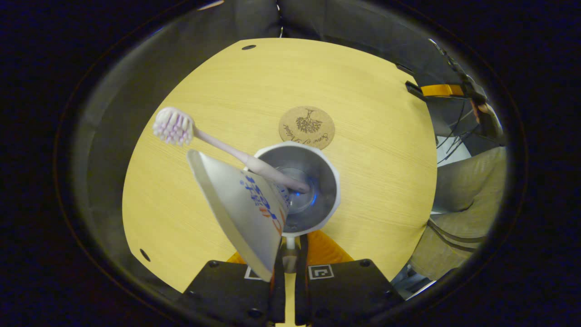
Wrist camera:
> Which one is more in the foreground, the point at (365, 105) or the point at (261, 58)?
point at (365, 105)
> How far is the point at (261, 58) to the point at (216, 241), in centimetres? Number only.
49.7
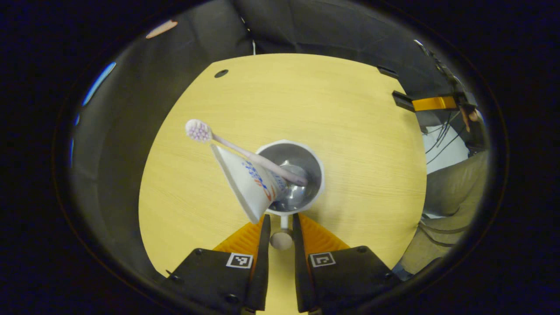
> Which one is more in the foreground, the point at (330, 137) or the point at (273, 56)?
point at (330, 137)
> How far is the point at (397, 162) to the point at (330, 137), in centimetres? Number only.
14.1
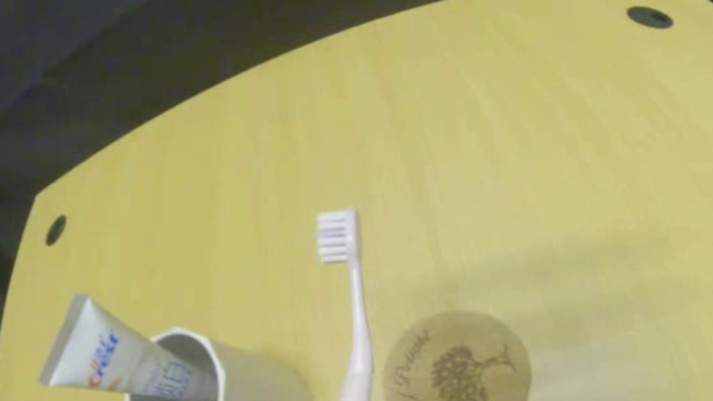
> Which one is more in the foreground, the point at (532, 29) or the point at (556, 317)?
point at (556, 317)
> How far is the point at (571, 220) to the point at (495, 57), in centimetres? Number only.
23.6
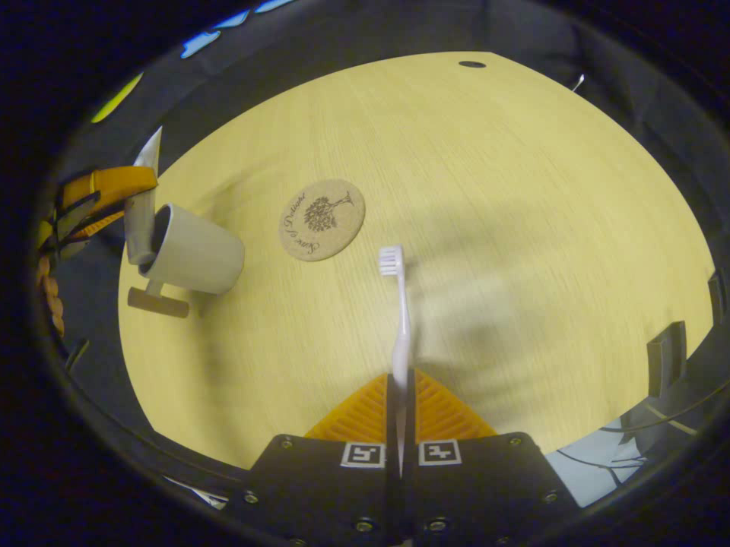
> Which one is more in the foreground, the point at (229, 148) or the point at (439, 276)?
point at (439, 276)
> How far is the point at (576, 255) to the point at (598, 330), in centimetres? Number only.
7.8
